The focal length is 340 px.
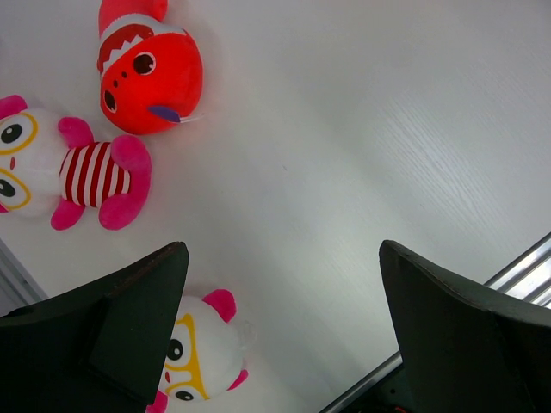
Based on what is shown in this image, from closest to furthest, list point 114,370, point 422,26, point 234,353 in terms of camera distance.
1. point 114,370
2. point 234,353
3. point 422,26

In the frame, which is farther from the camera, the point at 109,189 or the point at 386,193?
the point at 386,193

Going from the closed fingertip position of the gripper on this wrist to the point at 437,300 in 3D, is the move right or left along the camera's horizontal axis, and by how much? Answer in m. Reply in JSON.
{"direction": "right", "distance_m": 0.042}

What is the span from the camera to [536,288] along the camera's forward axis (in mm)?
419

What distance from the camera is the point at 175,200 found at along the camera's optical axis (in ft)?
1.412

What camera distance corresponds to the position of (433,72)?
0.416m

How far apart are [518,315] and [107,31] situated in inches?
16.85

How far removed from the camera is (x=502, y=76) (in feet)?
1.358

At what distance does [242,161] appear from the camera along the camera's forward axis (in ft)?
1.400

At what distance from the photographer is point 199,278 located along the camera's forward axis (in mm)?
432

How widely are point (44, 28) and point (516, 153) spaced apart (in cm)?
62.1

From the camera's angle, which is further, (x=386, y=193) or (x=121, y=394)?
(x=386, y=193)

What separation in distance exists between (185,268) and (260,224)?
28.1cm

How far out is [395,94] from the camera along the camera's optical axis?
16.47 inches

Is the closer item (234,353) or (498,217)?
(234,353)

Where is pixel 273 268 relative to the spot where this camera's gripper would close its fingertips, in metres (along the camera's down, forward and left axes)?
(0.059, 0.280, 0.009)

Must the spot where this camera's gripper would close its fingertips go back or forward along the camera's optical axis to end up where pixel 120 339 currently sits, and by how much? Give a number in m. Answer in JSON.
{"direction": "back", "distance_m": 0.058}

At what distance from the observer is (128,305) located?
95mm

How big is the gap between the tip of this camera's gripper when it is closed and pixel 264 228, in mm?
280

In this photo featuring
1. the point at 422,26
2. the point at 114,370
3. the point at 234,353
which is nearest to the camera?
the point at 114,370

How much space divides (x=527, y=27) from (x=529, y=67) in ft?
0.159

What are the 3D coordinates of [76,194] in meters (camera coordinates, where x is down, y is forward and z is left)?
(-0.015, 0.373, 0.228)

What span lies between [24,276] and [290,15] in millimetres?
484

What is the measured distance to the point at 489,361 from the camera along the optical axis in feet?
0.226

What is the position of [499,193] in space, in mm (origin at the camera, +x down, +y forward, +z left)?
(-17, 418, -276)

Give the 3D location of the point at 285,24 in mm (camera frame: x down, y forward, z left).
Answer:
(-230, 421, -7)

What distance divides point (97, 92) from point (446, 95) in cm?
44.3
